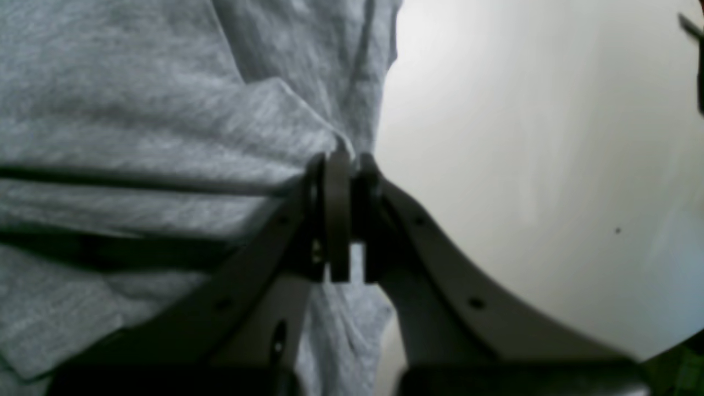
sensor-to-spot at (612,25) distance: 24 cm
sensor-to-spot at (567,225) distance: 23 cm
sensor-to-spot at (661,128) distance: 26 cm
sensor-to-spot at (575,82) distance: 23 cm
